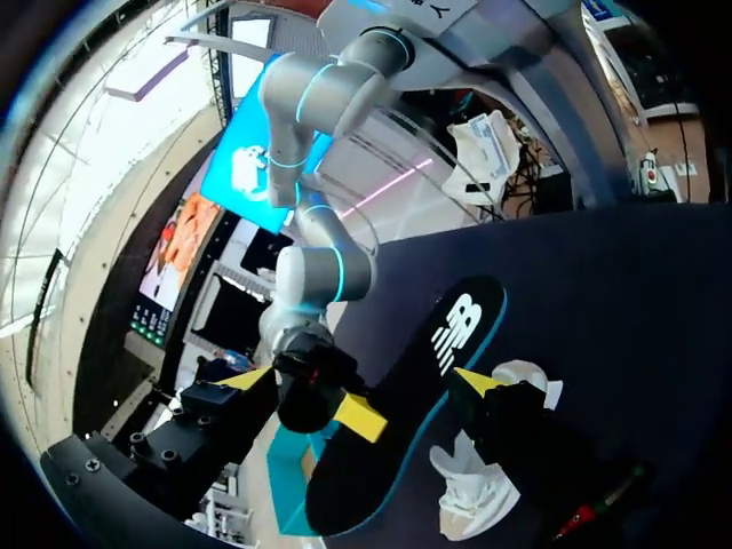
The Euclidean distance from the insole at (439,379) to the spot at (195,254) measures 737cm.
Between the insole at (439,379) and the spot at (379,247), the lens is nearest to the insole at (439,379).
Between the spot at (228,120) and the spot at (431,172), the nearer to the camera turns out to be the spot at (431,172).
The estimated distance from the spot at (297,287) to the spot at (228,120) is 663cm.
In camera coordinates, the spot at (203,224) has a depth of 555cm.
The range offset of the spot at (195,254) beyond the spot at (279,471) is 506cm.
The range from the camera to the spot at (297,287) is 37cm.
